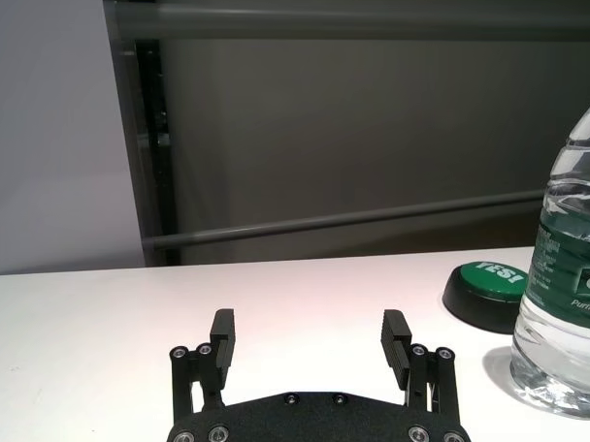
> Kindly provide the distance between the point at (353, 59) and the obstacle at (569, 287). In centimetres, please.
about 71.1 centimetres
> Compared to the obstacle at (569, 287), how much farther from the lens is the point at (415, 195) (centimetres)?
about 75.6 centimetres
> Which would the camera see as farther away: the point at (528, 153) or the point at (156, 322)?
the point at (528, 153)
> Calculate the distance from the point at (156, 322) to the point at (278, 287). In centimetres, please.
about 12.4 centimetres
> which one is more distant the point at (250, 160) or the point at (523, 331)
the point at (250, 160)
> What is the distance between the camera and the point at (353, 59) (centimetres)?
about 81.4 centimetres
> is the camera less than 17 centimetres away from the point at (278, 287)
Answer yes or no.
no
